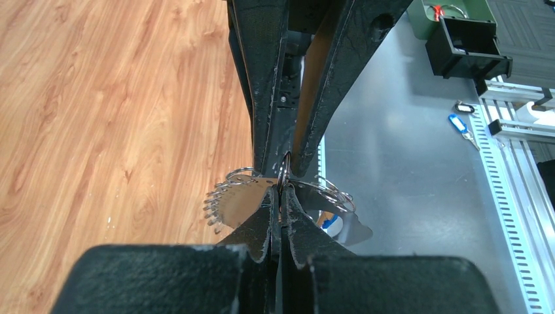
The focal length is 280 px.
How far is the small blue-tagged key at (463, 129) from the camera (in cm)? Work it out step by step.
Real size: about 9.3 cm
Opposite edges: (451, 114), (479, 149)
Size in the image = sqrt((479 - 451)^2 + (149 - 114)^2) = 45 px
Depth = focal length * real size / size in the image = 280 * 9.3 / 45 = 57.9 cm
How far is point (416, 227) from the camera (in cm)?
49.5
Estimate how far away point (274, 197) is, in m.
0.129
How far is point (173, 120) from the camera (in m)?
0.519
